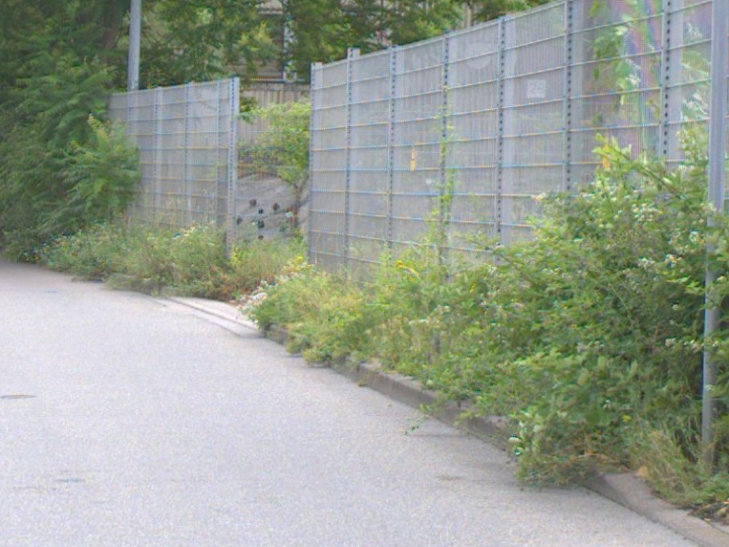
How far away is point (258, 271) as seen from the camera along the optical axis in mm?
39270

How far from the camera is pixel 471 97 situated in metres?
25.3

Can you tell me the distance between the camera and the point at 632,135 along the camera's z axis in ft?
63.9

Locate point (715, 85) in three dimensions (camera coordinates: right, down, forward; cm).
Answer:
(182, -97, 1716)

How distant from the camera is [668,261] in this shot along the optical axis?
55.2ft

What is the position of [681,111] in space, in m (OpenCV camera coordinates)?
(1.74, -0.88, 18.09)

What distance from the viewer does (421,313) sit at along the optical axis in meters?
26.0

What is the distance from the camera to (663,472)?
16.4 metres

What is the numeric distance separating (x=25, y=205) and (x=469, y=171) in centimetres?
2961

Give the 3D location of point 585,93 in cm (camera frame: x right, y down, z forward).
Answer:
(140, -114, 2092)

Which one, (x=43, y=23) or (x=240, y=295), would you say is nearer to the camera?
(x=240, y=295)

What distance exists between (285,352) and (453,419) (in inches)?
328

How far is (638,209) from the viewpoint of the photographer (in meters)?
18.0

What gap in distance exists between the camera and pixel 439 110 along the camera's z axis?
88.6 feet

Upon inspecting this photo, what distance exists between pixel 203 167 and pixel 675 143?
84.2 feet

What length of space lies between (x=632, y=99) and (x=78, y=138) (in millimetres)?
30951

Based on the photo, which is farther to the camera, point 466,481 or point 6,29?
point 6,29

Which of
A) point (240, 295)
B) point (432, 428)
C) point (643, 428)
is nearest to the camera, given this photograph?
point (643, 428)

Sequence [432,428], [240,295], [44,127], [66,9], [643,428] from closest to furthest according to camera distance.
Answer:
[643,428] < [432,428] < [240,295] < [44,127] < [66,9]

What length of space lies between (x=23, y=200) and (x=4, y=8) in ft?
15.8

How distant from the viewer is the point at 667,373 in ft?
54.6

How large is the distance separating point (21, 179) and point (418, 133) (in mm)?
27656
